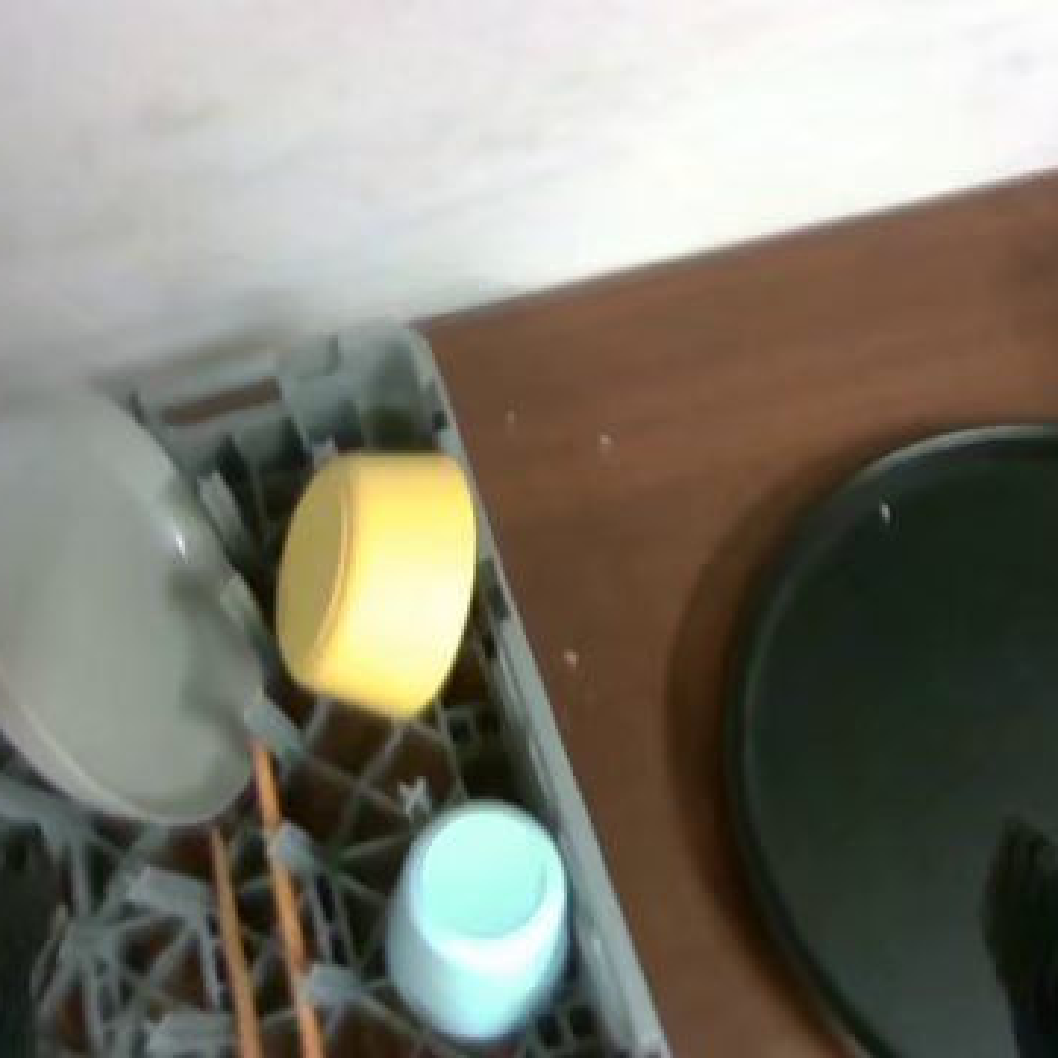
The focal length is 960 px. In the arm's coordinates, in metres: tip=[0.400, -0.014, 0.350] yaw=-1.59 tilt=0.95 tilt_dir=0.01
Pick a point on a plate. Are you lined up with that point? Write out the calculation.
Plate: at (89, 601)
Where the gripper would land if lowered vertically: (547, 994)
Offset right in the picture ~ -0.186 m
Offset up in the picture ~ 0.139 m
Picture right, in the arm's axes = (cos(yaw), sin(yaw)) = (cos(-1.59), sin(-1.59)) = (-0.019, -1.000)
Picture up, in the arm's axes = (-sin(yaw), cos(yaw)) = (1.000, -0.019)
Move = offset right * picture right + offset up * picture up = -0.186 * (-0.019, -1.000) + 0.139 * (1.000, -0.019) = (0.143, 0.183) m
Goal = tip + move = (0.400, -0.014) + (0.143, 0.183) = (0.543, 0.169) m
Length of the move = sqrt(0.143**2 + 0.183**2) = 0.232 m
Lined up (within 0.02 m)? 0.232 >= 0.02, so no
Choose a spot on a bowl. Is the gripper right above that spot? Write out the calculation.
Bowl: at (371, 577)
Where the gripper would land if lowered vertically: (547, 994)
Offset right in the picture ~ -0.067 m
Offset up in the picture ~ 0.141 m
Picture right, in the arm's axes = (cos(yaw), sin(yaw)) = (cos(-1.59), sin(-1.59)) = (-0.019, -1.000)
Picture up, in the arm's axes = (-sin(yaw), cos(yaw)) = (1.000, -0.019)
Move = offset right * picture right + offset up * picture up = -0.067 * (-0.019, -1.000) + 0.141 * (1.000, -0.019) = (0.142, 0.064) m
Goal = tip + move = (0.400, -0.014) + (0.142, 0.064) = (0.542, 0.050) m
Length of the move = sqrt(0.142**2 + 0.064**2) = 0.156 m
Lined up (within 0.02 m)? 0.156 >= 0.02, so no
